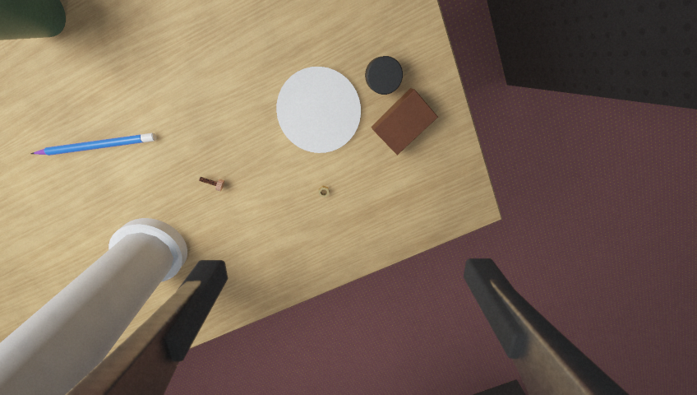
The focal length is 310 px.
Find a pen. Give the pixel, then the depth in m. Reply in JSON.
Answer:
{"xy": [97, 144], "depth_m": 0.356}

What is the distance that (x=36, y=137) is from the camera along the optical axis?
14.11 inches

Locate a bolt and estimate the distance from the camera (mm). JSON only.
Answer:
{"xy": [218, 183], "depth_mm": 379}

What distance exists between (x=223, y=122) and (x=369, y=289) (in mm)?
1038

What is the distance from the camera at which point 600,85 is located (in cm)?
63.0

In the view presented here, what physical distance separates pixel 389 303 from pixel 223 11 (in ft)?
3.95

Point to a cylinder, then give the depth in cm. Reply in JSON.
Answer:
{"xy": [384, 75], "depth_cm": 33.2}

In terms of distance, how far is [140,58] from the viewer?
33.3cm

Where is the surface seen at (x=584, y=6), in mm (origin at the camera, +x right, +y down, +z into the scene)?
(442, -357, 585)

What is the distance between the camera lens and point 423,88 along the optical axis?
36.2 centimetres

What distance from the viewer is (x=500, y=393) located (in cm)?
151.2

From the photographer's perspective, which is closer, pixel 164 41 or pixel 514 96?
pixel 164 41

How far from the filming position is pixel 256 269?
44.7cm

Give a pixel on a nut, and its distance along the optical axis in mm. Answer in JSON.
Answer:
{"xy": [324, 194], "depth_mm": 403}

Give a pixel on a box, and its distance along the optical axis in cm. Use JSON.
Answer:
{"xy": [404, 121], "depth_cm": 35.4}

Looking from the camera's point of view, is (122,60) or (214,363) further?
(214,363)

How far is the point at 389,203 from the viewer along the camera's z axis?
418 millimetres

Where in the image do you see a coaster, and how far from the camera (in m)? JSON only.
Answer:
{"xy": [318, 109], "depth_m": 0.361}

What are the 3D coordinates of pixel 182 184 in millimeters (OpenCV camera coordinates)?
(-208, -16, 391)

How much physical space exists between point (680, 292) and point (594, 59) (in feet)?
4.63

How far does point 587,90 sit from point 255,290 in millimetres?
773

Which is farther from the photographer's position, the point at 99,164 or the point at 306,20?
the point at 99,164

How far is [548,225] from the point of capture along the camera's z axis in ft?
3.92
